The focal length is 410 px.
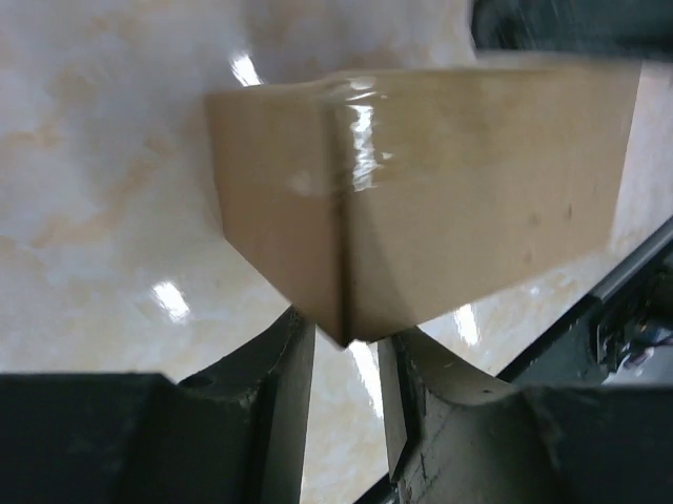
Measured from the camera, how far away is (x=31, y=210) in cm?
13.9

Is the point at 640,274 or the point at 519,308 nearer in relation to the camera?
the point at 519,308

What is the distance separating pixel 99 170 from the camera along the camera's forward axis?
0.146 m

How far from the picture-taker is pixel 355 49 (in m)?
0.185

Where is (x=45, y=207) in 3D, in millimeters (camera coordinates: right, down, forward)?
(-103, -16, 141)

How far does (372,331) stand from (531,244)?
60 millimetres

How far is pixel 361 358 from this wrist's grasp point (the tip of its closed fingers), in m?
0.105

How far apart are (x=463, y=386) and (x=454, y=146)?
0.053 m

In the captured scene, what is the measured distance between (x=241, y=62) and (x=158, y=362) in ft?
0.430

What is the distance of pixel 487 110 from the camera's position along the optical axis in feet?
0.318

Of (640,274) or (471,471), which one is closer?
(471,471)

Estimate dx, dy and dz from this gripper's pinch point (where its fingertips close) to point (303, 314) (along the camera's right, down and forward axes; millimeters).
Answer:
(-12, -1, -32)

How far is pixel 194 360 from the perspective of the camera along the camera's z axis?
187 mm

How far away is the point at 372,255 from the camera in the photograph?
9.2 centimetres

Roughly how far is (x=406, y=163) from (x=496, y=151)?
0.095 ft

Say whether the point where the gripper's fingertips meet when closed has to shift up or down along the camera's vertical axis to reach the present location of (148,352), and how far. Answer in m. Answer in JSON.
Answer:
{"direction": "down", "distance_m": 0.024}

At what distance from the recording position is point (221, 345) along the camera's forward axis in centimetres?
19.3

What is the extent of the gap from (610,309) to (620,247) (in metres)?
0.060

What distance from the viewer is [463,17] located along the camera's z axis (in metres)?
0.212

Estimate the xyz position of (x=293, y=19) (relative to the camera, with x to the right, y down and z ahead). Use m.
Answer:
(-0.020, -0.096, 0.167)

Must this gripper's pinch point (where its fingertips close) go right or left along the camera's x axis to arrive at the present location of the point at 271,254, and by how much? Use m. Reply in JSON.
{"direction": "left", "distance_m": 0.023}

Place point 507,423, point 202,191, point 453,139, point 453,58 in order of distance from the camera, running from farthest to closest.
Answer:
point 453,58 → point 202,191 → point 453,139 → point 507,423

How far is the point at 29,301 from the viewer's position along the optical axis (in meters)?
0.147

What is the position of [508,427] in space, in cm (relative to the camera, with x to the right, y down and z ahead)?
(1.4, 1.5, 3.5)

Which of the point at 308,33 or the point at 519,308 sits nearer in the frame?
the point at 308,33

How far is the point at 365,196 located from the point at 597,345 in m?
0.405

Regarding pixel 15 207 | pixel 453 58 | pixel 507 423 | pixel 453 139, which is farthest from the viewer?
pixel 453 58
